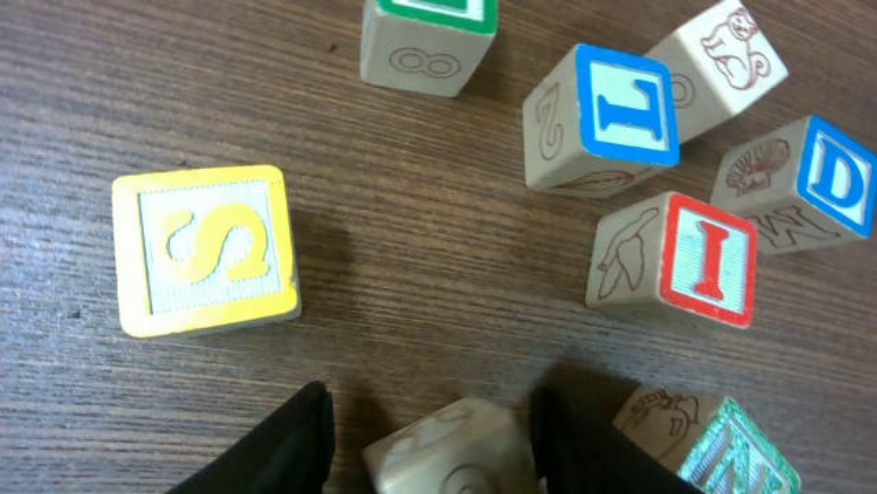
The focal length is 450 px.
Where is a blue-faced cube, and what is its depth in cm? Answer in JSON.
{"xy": [796, 177], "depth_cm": 12.7}
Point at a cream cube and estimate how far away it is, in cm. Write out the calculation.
Position in the image: (720, 56)
Opposite edges: (682, 25), (739, 113)
Apparent size = sqrt((739 - 682)^2 + (113 - 25)^2) = 105 px
Real size ≈ 3.0 cm
Depth = focal length * real size / apparent size = 450 * 3.0 / 105 = 12.9 cm
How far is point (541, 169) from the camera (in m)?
0.128
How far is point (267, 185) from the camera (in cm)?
8.8
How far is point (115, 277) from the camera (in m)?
0.105
